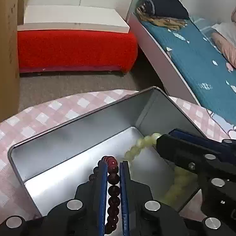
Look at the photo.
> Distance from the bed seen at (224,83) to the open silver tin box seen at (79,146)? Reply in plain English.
Straight-line distance, the open silver tin box seen at (79,146) to the bed seen at (224,83): 106.8 cm.
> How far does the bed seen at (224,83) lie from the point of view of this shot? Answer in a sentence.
Relative to the camera, the bed seen at (224,83) sits at a depth of 99.6 cm.
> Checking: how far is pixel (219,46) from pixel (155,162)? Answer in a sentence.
Pixel (155,162) lies at a distance from pixel (219,46) of about 142.8 cm.
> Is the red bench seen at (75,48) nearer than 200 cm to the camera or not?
Yes
